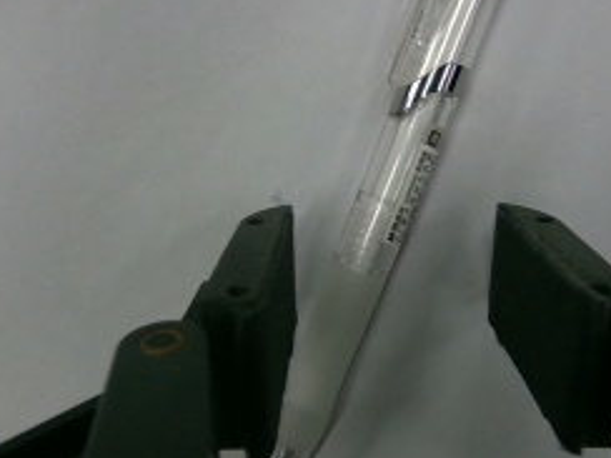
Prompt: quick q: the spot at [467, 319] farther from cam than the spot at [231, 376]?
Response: Yes

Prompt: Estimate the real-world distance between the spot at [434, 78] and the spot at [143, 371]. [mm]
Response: 80

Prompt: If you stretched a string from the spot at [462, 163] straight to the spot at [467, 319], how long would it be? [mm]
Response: 33

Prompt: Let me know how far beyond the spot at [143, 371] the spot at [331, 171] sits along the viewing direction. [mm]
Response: 53

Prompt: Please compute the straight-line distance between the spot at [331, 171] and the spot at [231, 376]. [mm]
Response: 56

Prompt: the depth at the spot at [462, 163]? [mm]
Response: 110

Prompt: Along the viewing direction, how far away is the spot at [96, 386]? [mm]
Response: 126

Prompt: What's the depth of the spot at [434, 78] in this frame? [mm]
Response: 109

